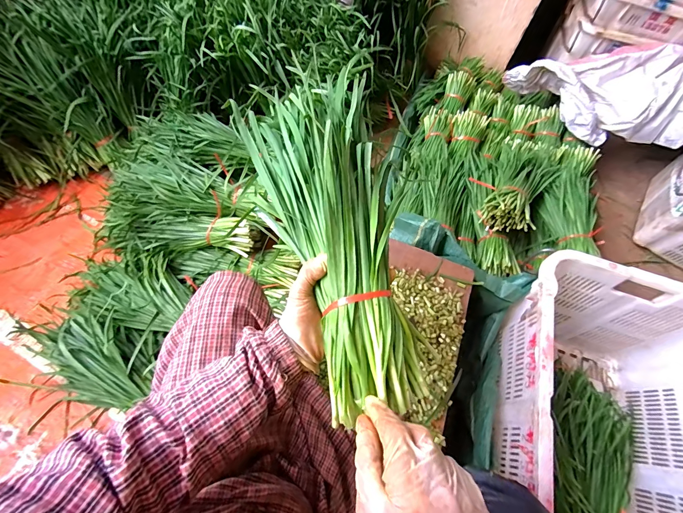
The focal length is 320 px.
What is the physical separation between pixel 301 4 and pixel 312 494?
4.196ft

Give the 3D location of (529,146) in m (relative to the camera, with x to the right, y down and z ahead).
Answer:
(0.624, -0.365, 1.056)

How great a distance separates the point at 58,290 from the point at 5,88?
1.904 feet

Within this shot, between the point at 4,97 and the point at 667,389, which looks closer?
the point at 667,389

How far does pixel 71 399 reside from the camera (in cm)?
76.4

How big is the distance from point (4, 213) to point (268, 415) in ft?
4.010

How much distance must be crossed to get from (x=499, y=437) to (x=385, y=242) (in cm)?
56.5

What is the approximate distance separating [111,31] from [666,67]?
68.81 inches

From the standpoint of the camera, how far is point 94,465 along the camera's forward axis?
0.900 feet

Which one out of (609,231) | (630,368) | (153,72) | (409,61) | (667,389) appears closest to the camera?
(667,389)

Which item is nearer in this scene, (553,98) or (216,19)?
(216,19)

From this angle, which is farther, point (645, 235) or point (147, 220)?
point (645, 235)

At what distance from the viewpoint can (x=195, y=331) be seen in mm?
457

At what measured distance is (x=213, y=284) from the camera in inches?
19.81

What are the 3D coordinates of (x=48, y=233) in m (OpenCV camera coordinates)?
(-0.909, -0.071, 0.988)

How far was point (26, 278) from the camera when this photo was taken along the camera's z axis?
918 millimetres

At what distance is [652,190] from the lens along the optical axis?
116.0 centimetres

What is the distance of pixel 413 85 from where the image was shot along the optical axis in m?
1.323

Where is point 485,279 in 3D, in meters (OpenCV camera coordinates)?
(0.345, 0.055, 0.765)

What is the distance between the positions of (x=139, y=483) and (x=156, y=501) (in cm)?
3.1

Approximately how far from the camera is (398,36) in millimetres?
1169

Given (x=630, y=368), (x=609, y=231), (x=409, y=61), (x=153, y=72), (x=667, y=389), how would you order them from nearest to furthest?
(x=667, y=389), (x=630, y=368), (x=153, y=72), (x=609, y=231), (x=409, y=61)

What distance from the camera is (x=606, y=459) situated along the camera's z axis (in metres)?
0.717
